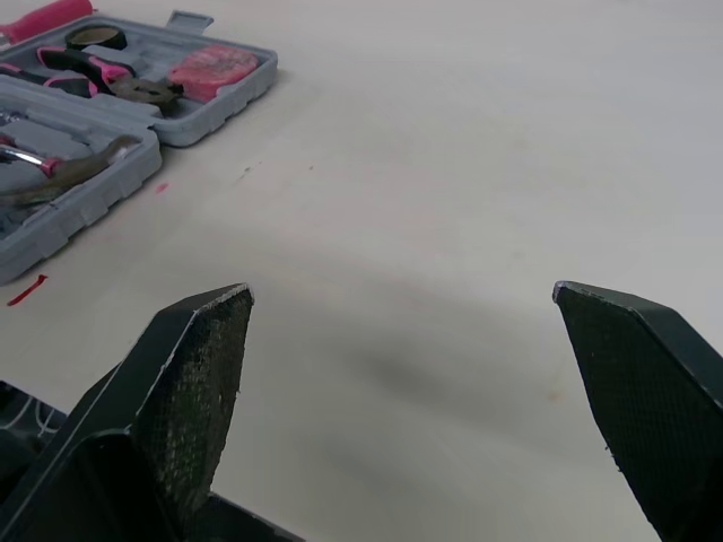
(1) Camera distance of point (421, 398)? Reply in plain English.
Solution: Close to 0.158 m.
(2) What's the depth to point (260, 89)? Reply in plain English.
Solution: Somewhere near 0.313 m.
(3) Quick one: how much further out is point (339, 298) than point (167, 370)? Reply in plain English.
Solution: 0.136 m.
